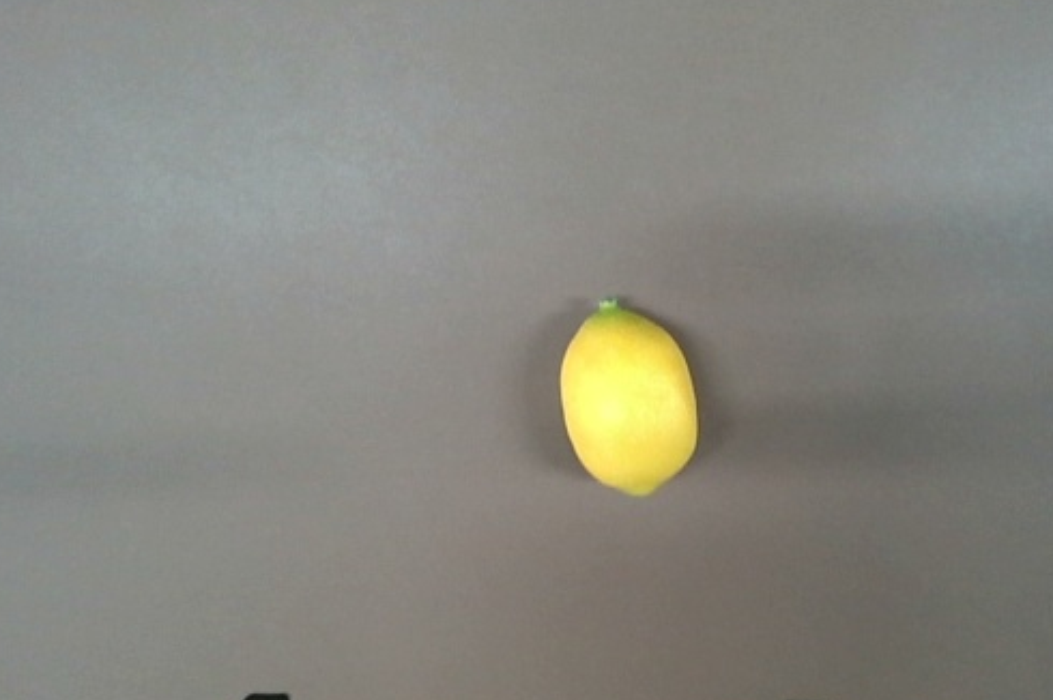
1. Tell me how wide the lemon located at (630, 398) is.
63 millimetres
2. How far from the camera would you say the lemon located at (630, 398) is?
372 millimetres
